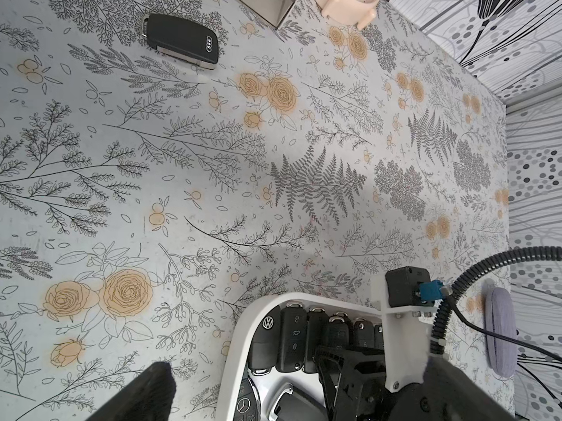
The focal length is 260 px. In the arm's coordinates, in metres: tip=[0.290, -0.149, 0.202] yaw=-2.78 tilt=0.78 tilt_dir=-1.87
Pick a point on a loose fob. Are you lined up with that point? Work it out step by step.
Loose fob: at (181, 40)
Where the gripper would land if lowered vertically: (192, 299)
Gap right in the picture ~ -0.025 m
Gap up in the picture ~ 0.235 m
Picture right, in the arm's axes = (cos(yaw), sin(yaw)) = (cos(-2.78), sin(-2.78)) = (-0.935, -0.354)
Picture up, in the arm's axes = (-sin(yaw), cos(yaw)) = (0.354, -0.935)
Move = gap right * picture right + gap up * picture up = -0.025 * (-0.935, -0.354) + 0.235 * (0.354, -0.935) = (0.107, -0.211) m
Goal = tip + move = (0.290, -0.149) + (0.107, -0.211) = (0.397, -0.360) m
Length of the move = sqrt(0.107**2 + (-0.211)**2) = 0.237 m
Lined up (within 0.02 m)? 0.237 >= 0.02, so no
